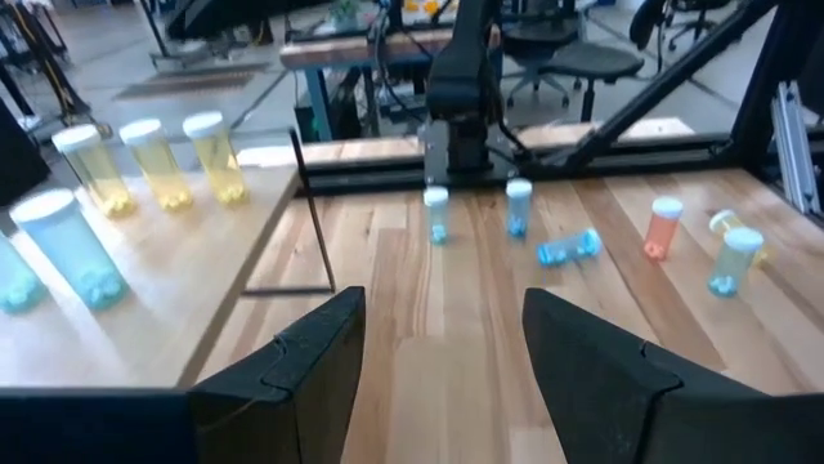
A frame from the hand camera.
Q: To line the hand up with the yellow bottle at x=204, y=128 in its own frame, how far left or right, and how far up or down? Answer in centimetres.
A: 15.2 centimeters left, 2.8 centimeters up
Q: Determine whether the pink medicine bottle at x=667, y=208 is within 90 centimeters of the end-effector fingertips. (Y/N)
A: Y
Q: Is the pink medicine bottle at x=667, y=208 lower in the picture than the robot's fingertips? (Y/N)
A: N
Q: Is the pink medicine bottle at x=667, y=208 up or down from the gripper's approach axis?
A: down
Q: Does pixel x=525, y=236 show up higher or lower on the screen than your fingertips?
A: higher
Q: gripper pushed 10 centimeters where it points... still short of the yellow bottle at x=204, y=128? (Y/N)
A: Y
